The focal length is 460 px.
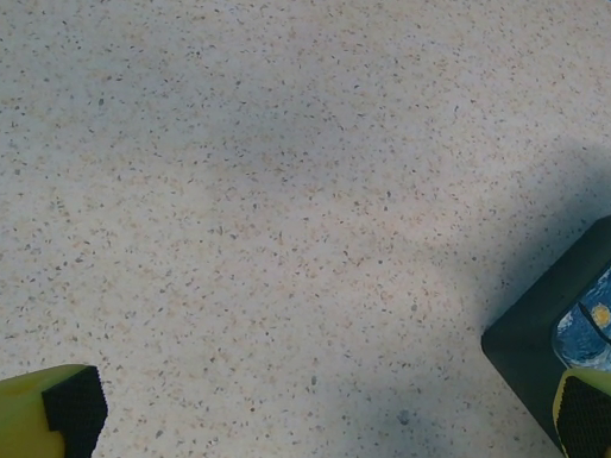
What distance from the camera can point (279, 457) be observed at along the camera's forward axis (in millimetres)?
277

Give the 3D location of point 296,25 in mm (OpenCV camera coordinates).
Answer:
(-7, -163, 368)

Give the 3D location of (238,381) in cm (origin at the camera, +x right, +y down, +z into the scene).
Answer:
(-4.1, 9.3, 28.4)

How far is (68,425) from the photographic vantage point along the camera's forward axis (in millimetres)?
85

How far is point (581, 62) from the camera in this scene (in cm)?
42.3

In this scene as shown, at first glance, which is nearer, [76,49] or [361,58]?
[76,49]

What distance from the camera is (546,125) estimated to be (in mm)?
392

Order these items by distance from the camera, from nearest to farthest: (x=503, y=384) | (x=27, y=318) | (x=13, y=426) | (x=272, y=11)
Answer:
(x=13, y=426) < (x=27, y=318) < (x=503, y=384) < (x=272, y=11)

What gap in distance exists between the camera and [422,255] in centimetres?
33.3

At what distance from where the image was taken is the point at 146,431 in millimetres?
267

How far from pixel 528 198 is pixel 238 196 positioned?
23.1 centimetres

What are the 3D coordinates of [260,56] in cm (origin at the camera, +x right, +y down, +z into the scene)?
(-3.4, -13.2, 35.3)

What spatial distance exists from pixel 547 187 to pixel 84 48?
37.0cm

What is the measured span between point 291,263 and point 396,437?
12.9 centimetres

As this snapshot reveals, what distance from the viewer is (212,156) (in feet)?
1.056

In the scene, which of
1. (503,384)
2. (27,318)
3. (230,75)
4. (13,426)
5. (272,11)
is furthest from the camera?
(272,11)

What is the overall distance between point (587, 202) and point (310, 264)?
0.805ft

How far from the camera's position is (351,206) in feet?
1.090

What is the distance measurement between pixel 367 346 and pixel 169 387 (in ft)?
0.414

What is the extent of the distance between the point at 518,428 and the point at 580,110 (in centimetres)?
28.1

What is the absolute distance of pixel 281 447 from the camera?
0.278 meters

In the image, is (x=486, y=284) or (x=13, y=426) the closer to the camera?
(x=13, y=426)

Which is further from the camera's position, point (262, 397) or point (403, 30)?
point (403, 30)
